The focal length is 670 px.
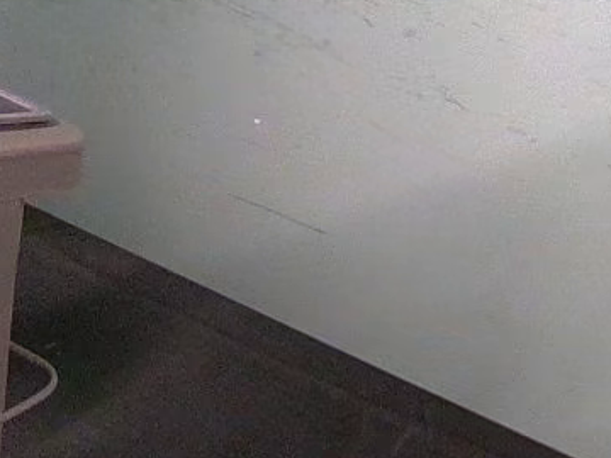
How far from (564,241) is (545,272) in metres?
0.036

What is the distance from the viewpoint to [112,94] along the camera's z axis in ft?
2.639

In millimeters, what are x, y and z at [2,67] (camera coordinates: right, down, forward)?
(-360, -191, 855)

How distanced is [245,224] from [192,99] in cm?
14.8

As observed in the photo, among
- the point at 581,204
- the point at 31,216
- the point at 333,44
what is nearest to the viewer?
the point at 31,216

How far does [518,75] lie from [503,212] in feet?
0.431

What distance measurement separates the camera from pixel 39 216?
1.530 ft

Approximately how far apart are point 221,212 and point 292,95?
0.533 ft

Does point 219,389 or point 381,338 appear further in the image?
point 381,338

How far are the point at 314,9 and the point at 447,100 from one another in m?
0.160

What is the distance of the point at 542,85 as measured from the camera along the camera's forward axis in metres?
0.619

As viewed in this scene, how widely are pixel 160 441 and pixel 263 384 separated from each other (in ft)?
0.257

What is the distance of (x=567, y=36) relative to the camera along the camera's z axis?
1.974 feet

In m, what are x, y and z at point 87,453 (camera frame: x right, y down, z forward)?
(-0.097, 0.101, 0.298)

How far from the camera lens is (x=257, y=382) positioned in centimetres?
37.9

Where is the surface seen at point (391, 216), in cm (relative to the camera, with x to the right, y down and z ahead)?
(9.2, -1.2, 71.0)

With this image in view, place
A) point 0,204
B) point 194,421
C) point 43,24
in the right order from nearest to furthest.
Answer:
point 0,204 < point 194,421 < point 43,24

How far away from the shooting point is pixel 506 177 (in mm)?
652

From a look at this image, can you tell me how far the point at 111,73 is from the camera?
0.799m

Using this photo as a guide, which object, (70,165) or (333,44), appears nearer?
(70,165)

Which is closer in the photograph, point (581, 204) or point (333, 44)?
point (581, 204)

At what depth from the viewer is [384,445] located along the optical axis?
355mm

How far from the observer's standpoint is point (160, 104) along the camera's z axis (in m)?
0.784
